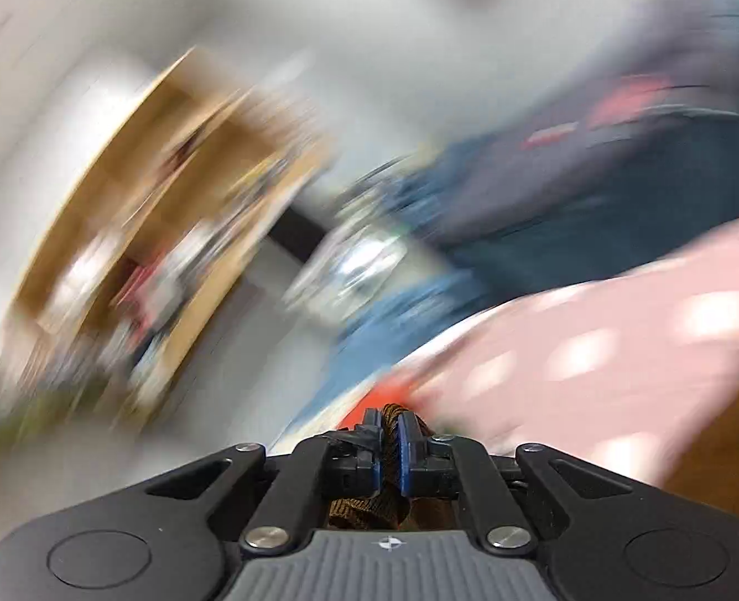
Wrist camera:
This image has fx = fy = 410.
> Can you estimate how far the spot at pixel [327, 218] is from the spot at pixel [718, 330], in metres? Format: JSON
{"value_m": 1.28}
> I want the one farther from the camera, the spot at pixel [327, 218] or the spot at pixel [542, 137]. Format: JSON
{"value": "spot at pixel [327, 218]"}
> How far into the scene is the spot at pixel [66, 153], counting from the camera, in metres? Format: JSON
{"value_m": 1.59}
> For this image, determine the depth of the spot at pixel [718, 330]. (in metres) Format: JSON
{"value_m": 0.28}
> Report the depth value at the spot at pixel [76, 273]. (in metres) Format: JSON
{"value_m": 1.47}
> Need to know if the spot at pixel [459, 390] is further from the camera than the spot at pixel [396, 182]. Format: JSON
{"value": false}
